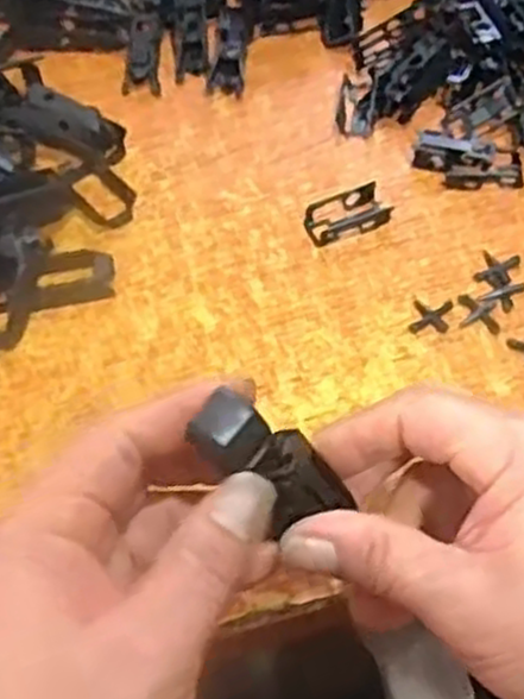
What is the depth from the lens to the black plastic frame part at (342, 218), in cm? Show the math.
Edge pixels: (308, 236), (391, 205)
Physical span parallel to the image plane ≈ 4.2 cm
Apparent span = √((391 - 308)² + (236 - 205)²) = 89 px
Focal length ≈ 900 px
Distance from the camera = focal length × physical span / apparent span = 900 × 4.2 / 89 = 42.5 cm
